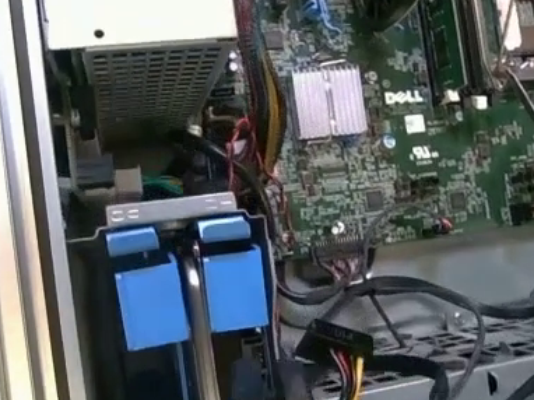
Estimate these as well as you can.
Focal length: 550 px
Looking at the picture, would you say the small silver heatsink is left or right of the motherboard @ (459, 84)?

left

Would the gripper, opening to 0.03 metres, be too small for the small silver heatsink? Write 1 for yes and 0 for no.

1

